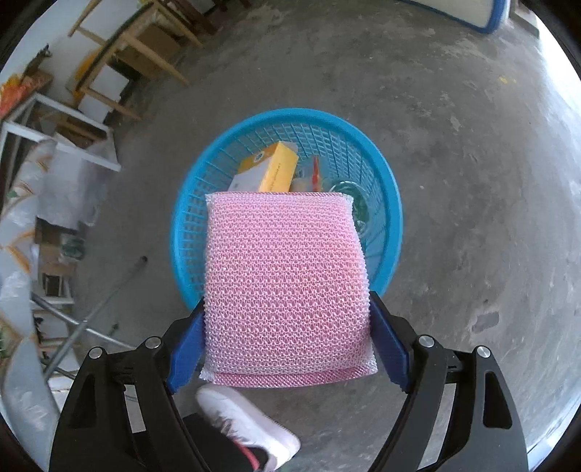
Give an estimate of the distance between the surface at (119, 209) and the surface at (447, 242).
1067 millimeters.
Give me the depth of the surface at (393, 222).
158 millimeters.
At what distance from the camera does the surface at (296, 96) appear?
465 millimeters.
